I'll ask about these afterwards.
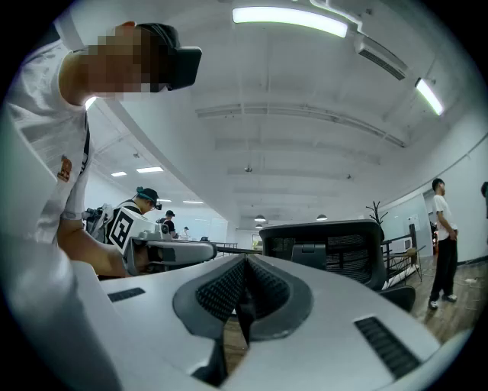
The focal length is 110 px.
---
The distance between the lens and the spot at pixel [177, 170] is 2.38 m.
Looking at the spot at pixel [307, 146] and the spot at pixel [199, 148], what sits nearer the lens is the spot at pixel [199, 148].
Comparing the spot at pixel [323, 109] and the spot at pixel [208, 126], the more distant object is the spot at pixel [208, 126].
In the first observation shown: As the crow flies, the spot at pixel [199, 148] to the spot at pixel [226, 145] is 1.02 m.
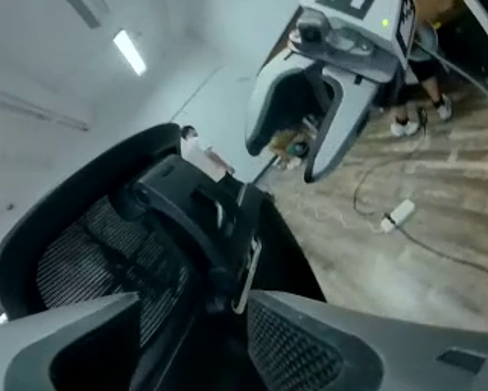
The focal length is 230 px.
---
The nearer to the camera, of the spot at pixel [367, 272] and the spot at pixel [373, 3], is the spot at pixel [373, 3].
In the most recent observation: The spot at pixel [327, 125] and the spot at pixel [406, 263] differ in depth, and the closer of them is the spot at pixel [327, 125].
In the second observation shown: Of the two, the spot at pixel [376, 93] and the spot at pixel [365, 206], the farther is the spot at pixel [365, 206].
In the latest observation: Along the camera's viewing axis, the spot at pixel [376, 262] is 1.64 m out.
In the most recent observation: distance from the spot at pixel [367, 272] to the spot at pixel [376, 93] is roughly 1.80 m
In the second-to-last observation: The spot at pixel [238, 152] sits 3.86 m from the camera.
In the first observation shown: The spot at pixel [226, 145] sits 3.64 m from the camera.
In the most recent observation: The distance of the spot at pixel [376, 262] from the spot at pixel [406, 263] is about 0.26 m.
